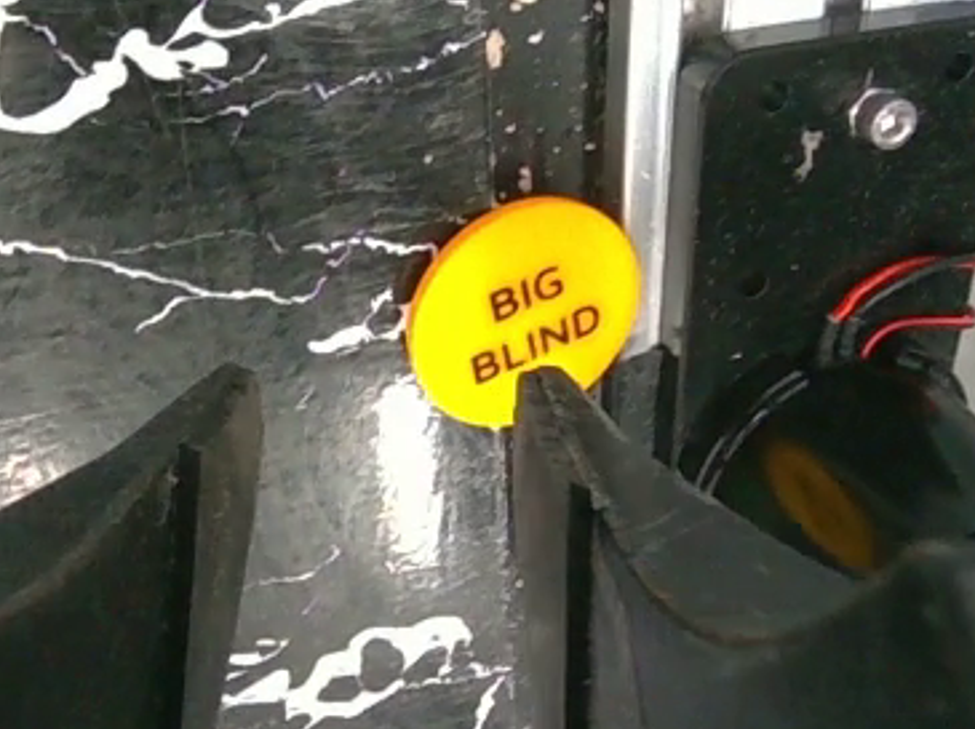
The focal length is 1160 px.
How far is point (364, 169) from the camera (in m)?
0.203
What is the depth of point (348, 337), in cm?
21.9
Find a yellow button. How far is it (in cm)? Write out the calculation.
Pixel: (527, 287)
Edges: (408, 358), (635, 256)
Size in pixels = sqrt((635 - 408)**2 + (358 - 256)**2) = 249 px
Actual size ~ 4.9 cm
Depth = focal length * actual size / size in pixels = 1160 * 4.9 / 249 = 22.8 cm
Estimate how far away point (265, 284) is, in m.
0.209
